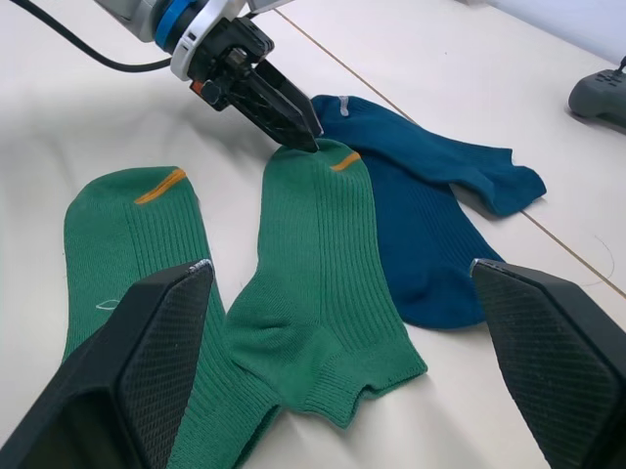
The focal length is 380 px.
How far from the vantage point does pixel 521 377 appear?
0.08m

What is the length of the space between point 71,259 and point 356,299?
169 millimetres

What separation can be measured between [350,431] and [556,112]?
428 mm

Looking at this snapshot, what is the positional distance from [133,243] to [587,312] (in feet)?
0.77

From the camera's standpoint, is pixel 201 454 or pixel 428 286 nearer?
pixel 201 454

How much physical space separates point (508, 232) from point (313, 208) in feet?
0.48

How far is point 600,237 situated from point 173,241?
1.025 feet

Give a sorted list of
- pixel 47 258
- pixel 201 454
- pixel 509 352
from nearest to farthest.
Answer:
pixel 509 352 → pixel 201 454 → pixel 47 258

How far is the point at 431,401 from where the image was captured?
19.4 centimetres

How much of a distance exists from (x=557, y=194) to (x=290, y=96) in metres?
0.24

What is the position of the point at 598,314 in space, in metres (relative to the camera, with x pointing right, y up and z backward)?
(0.050, -0.014, -0.067)

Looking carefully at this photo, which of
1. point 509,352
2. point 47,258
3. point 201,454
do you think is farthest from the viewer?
point 47,258

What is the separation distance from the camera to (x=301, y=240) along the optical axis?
0.25 metres

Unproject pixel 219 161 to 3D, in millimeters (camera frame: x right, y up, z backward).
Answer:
(-75, 57, -308)

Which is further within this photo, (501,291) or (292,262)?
(292,262)

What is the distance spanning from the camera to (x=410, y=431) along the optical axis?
18.2cm

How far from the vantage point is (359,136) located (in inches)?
12.76

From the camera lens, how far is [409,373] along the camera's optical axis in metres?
0.19

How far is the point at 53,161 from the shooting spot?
28.5 cm

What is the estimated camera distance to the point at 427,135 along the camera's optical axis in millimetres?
344

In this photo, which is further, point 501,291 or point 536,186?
point 536,186

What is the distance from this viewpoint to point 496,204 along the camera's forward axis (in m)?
0.30

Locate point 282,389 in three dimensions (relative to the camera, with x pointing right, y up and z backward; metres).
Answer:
(-0.015, -0.076, -0.184)
